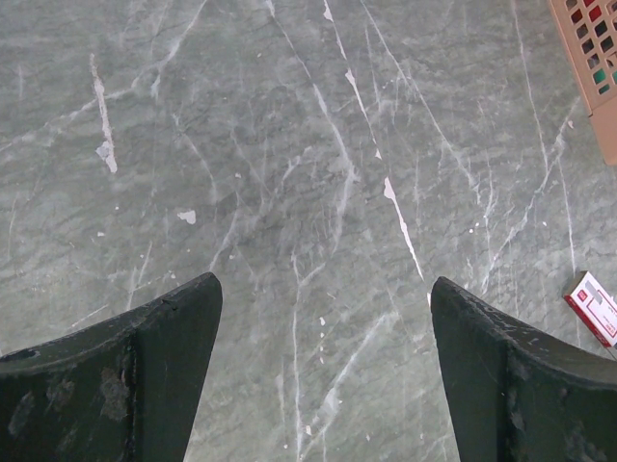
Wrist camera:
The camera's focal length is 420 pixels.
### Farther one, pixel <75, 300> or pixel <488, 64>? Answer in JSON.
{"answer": "pixel <488, 64>"}

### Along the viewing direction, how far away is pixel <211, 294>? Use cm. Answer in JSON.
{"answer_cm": 14.2}

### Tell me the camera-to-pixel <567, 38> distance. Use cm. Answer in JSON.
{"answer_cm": 49.6}

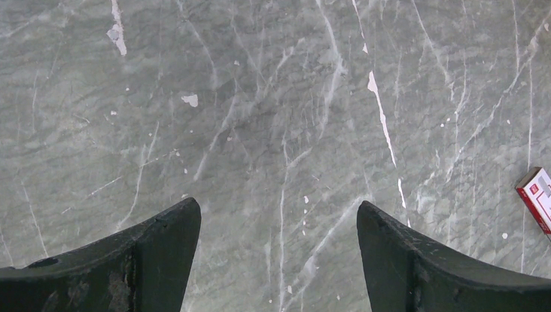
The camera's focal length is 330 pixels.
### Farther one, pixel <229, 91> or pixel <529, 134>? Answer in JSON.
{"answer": "pixel <529, 134>"}

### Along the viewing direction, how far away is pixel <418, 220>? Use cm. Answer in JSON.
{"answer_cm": 32.6}

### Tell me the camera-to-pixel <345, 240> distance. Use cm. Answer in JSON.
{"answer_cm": 30.7}

